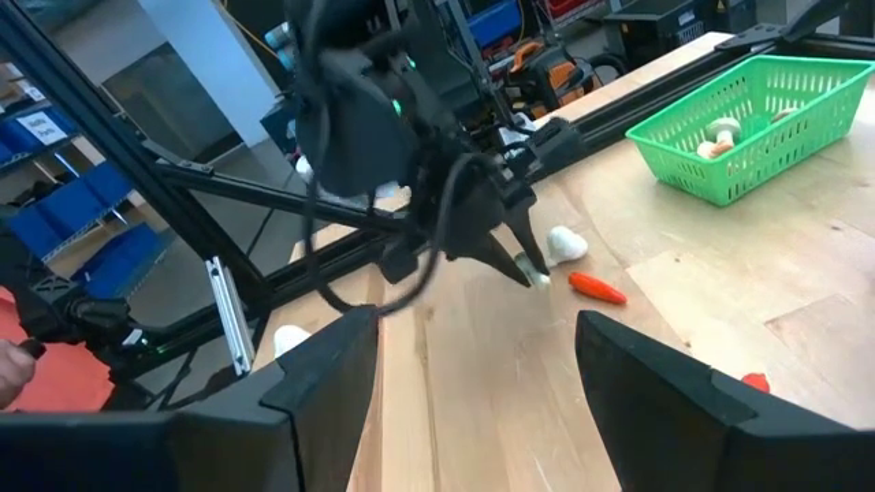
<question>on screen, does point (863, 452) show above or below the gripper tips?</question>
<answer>Point (863, 452) appears below the gripper tips in the 2D image.</answer>
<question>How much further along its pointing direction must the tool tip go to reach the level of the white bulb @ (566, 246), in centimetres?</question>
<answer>27.9 centimetres in the pointing direction.</answer>
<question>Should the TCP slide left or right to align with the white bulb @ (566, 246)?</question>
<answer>The white bulb @ (566, 246)? right.</answer>
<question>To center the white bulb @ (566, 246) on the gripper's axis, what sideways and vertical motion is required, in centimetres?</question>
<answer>Move the gripper 10.5 centimetres to the right and 8.4 centimetres down.</answer>
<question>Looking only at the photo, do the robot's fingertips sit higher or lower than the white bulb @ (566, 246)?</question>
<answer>The robot's fingertips are lower in the photo.</answer>
